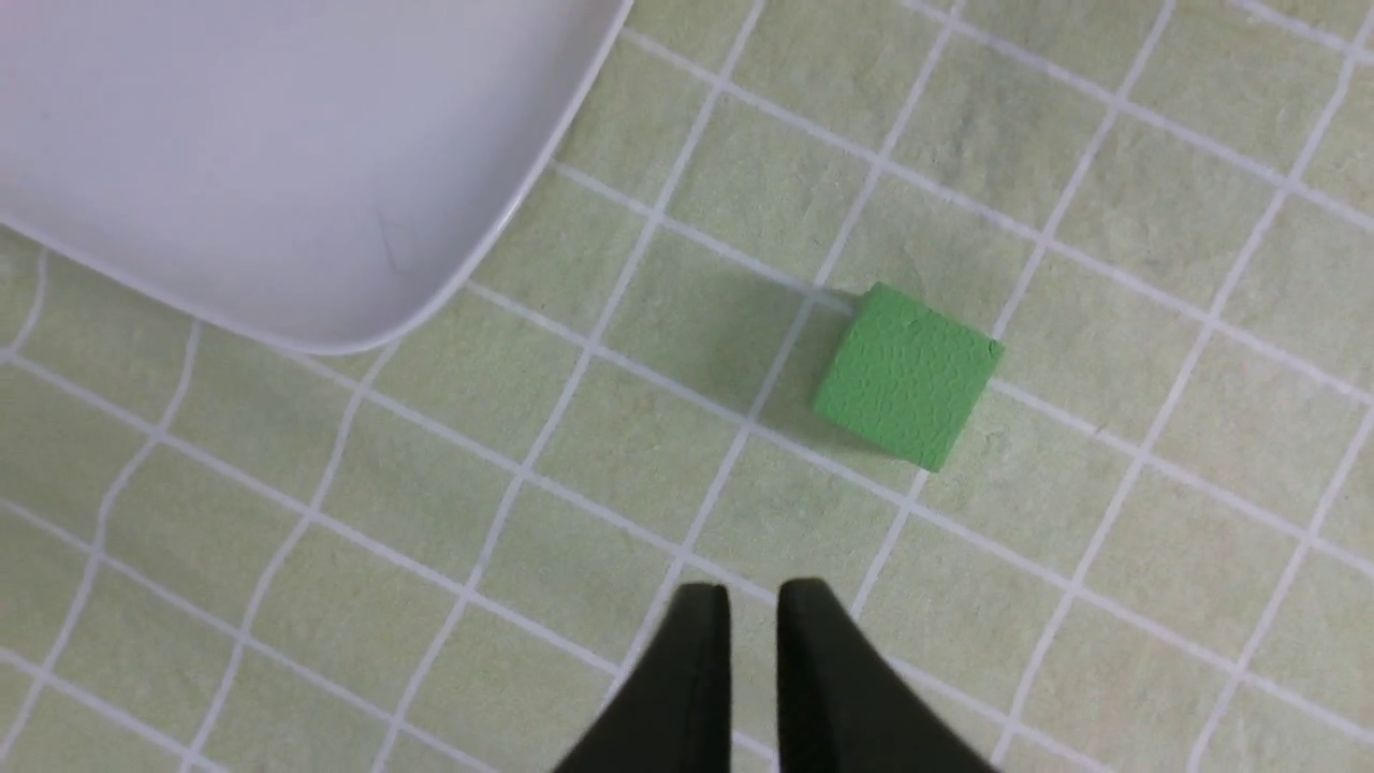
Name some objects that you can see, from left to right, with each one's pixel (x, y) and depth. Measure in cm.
white plastic tray: [313, 176]; 27.0 cm
green cube: [905, 377]; 23.2 cm

